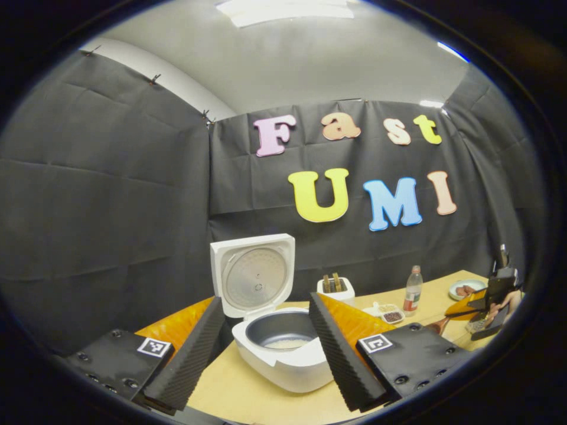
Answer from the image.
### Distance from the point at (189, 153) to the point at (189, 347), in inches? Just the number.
48.7

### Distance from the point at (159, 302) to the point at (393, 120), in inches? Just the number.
71.0

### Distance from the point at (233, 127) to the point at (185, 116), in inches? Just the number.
14.9

